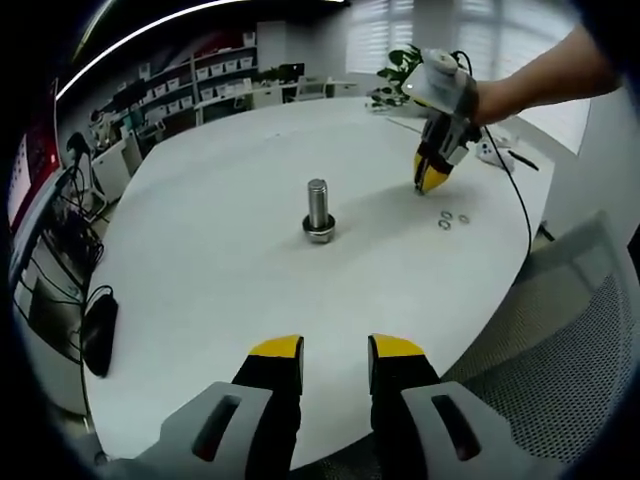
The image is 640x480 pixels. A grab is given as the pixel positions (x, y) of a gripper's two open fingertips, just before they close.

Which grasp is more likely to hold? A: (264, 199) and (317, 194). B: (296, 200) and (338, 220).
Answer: B

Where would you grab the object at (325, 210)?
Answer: [[296, 199], [340, 220]]

